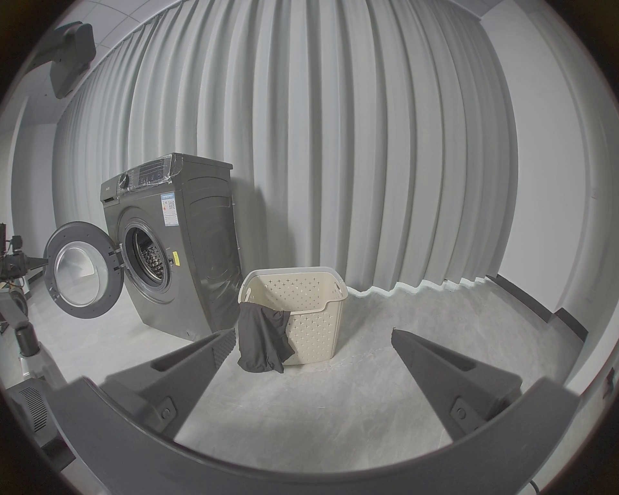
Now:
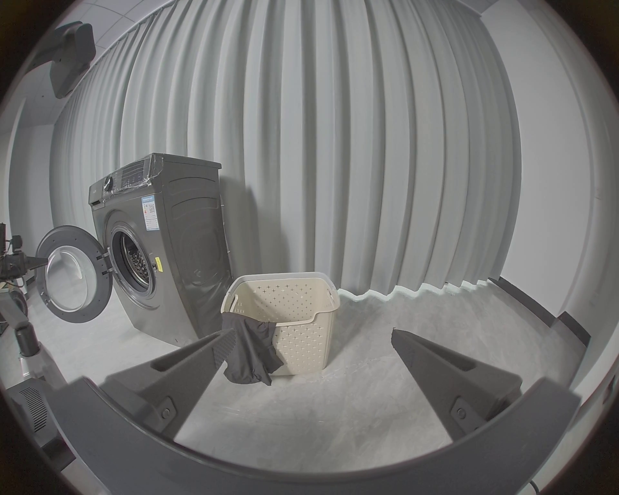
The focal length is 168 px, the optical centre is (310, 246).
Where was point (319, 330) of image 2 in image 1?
[328, 319]
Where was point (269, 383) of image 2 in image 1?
[281, 371]
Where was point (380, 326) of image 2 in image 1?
[383, 319]
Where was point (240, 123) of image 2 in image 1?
[250, 125]
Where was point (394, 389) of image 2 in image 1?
[398, 377]
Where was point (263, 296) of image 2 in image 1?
[273, 289]
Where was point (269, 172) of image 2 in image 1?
[278, 173]
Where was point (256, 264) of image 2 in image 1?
[264, 261]
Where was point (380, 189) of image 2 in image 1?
[382, 190]
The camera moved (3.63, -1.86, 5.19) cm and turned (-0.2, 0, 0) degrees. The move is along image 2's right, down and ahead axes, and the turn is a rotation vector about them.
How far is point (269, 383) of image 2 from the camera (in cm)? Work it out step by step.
Same point in image 1: (281, 371)
Lens distortion: too large to triangulate
Estimated depth ≈ 45.8 cm
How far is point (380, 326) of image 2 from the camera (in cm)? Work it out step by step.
Same point in image 1: (383, 319)
Lens distortion: too large to triangulate
Estimated depth ≈ 82.6 cm
